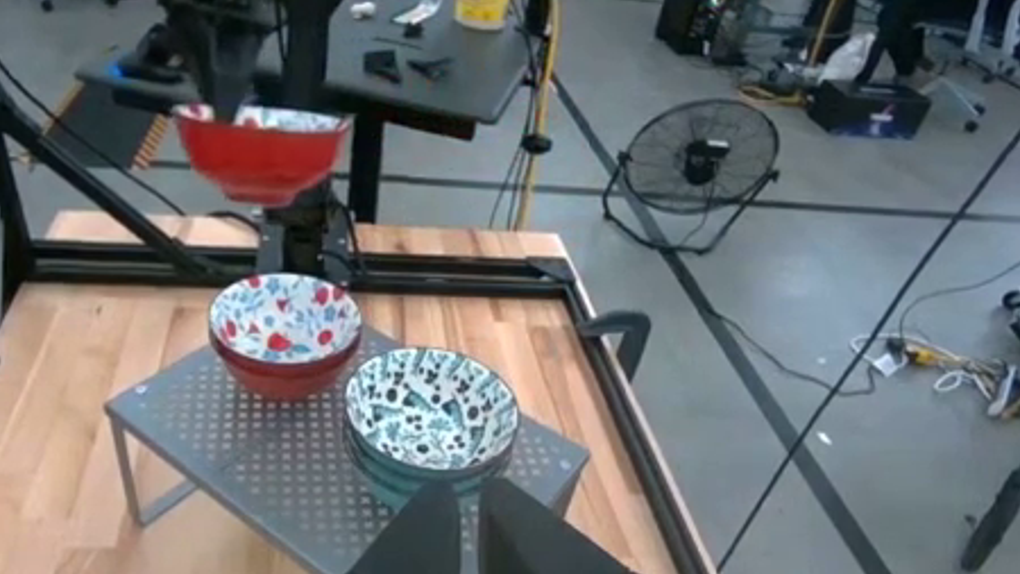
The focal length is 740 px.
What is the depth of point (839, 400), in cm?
225.9
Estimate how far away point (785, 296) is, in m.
2.70
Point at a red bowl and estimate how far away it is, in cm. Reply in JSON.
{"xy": [264, 155], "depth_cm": 48.6}
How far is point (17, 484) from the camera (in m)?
0.69
